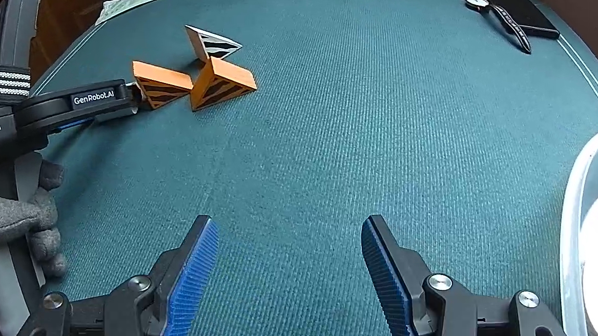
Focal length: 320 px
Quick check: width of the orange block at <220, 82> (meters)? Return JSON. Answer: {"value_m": 0.048}
